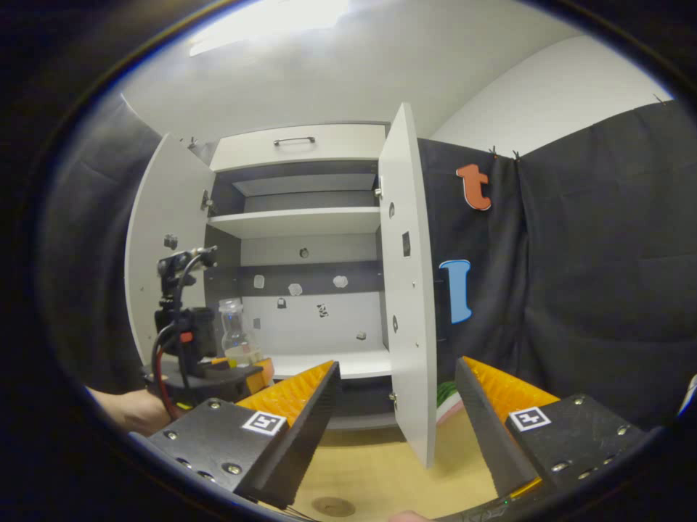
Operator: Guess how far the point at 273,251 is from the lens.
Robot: Approximately 81 centimeters
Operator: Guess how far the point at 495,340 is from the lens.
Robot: Approximately 93 centimeters
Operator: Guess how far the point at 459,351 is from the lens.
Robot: Approximately 91 centimeters
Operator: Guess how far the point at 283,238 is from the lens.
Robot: Approximately 82 centimeters
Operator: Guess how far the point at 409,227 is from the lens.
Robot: Approximately 34 centimeters
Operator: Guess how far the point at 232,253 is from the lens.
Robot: Approximately 73 centimeters
